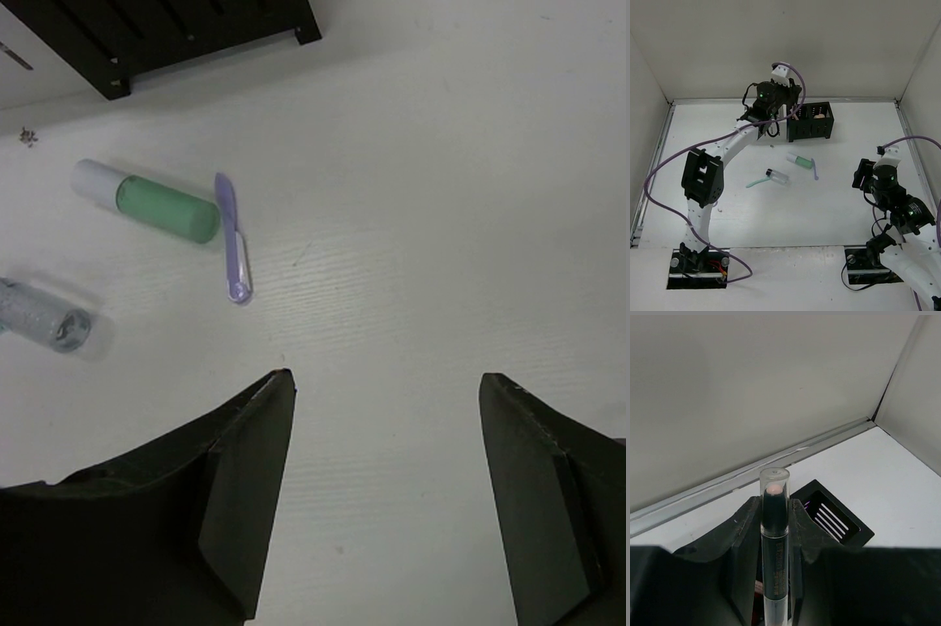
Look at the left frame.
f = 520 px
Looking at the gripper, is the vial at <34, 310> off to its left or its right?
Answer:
left
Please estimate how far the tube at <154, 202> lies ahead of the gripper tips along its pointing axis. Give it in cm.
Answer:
21.5 centimetres
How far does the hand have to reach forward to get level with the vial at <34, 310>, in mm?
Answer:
154 millimetres
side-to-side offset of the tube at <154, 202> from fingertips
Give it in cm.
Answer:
16.6 centimetres to the left
